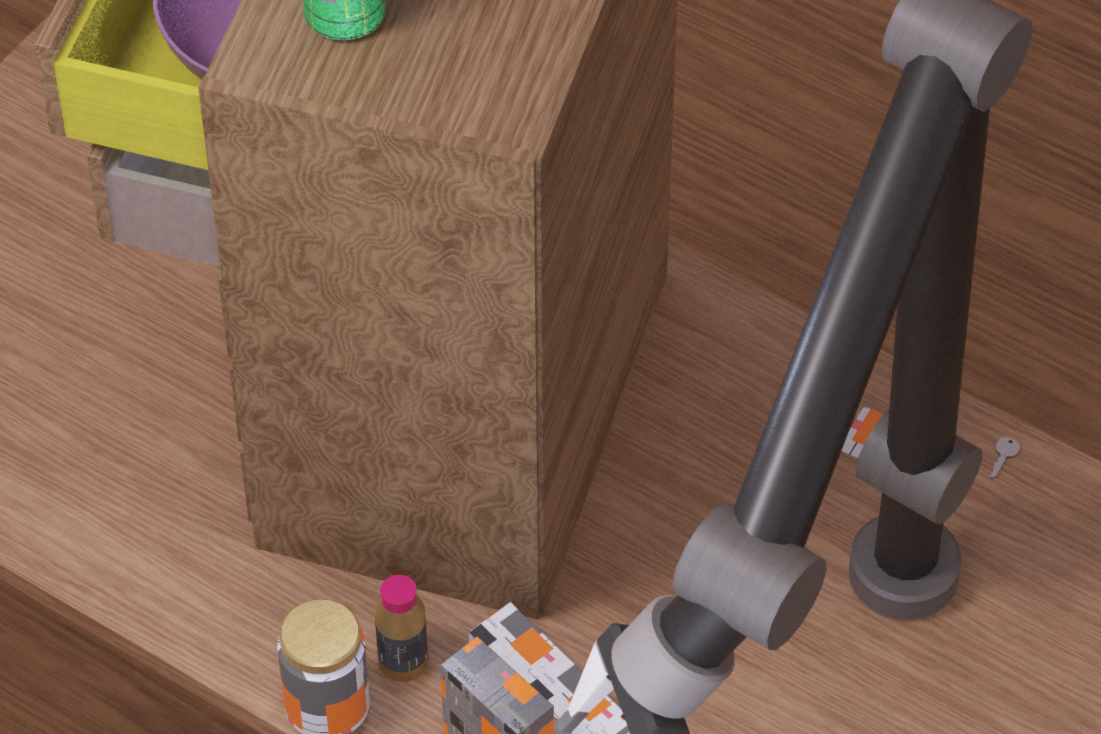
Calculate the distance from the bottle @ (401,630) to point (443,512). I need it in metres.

0.10 metres

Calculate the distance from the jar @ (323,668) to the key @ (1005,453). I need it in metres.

0.67 metres

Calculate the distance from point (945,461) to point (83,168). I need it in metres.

0.93 metres

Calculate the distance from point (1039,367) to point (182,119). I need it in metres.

1.83 metres

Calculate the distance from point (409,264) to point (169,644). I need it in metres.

0.50 metres

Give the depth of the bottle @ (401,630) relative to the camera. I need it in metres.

2.91 metres

